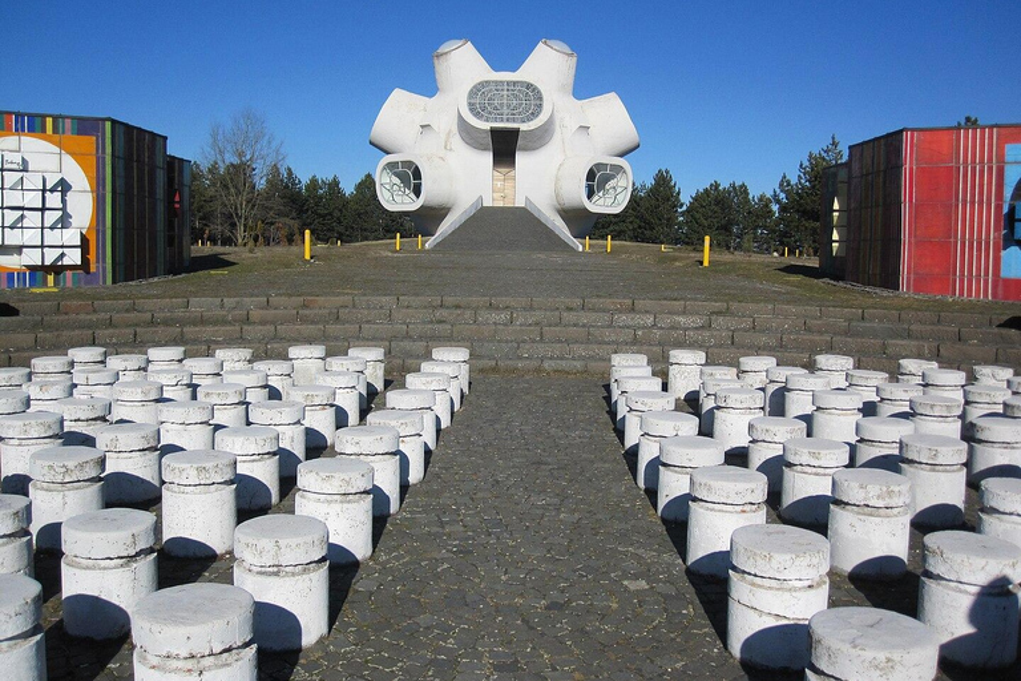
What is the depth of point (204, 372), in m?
8.828
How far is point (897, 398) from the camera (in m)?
7.777
